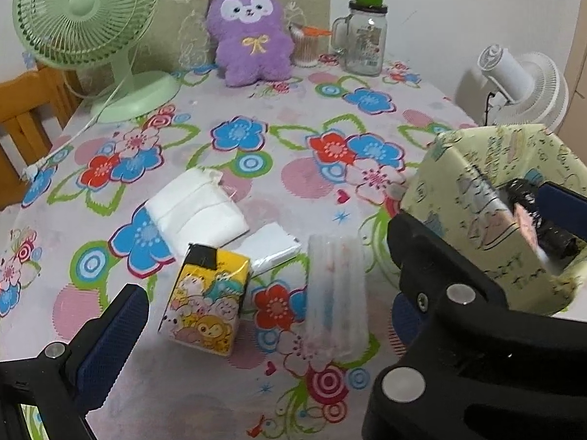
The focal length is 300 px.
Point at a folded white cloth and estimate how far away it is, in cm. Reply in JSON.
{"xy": [197, 205], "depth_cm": 26.1}
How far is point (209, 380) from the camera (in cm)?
18.1
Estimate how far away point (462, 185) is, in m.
0.181
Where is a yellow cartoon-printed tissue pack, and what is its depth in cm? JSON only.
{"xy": [207, 298], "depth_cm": 19.5}
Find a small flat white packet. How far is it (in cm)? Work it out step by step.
Location: (270, 247)
Endpoints: (255, 231), (278, 265)
Apparent span = √((278 − 255)² + (265 − 231)²) = 41 px
True span ≈ 3.5 cm
Distance from the camera = focal length × true span / apparent span = 300 × 3.5 / 41 = 25.6 cm
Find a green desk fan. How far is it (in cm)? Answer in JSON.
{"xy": [90, 8], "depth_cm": 26.9}
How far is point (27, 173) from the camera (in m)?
0.339
